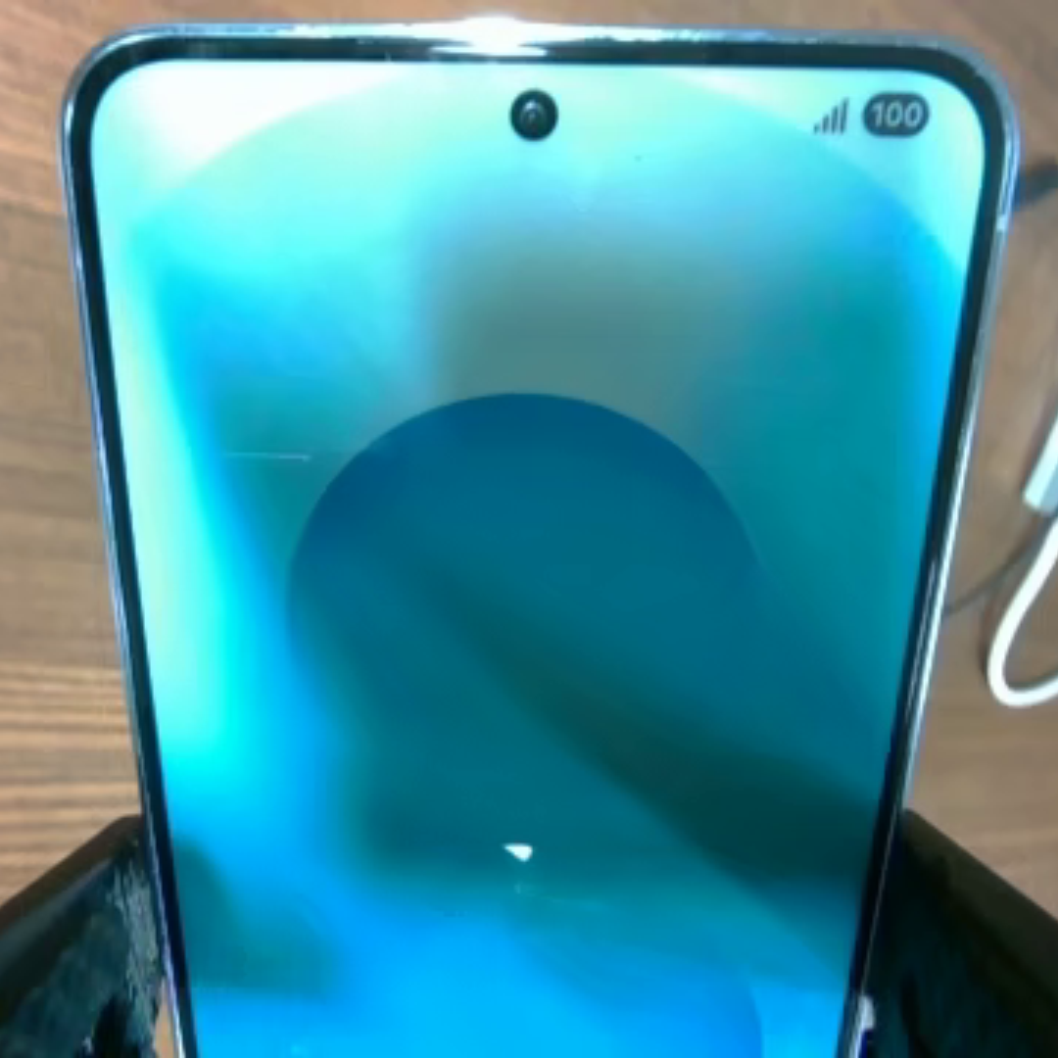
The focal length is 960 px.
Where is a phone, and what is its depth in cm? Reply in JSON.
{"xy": [536, 280], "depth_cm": 7.2}
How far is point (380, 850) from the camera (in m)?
0.088
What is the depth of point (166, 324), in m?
0.073
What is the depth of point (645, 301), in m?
0.072
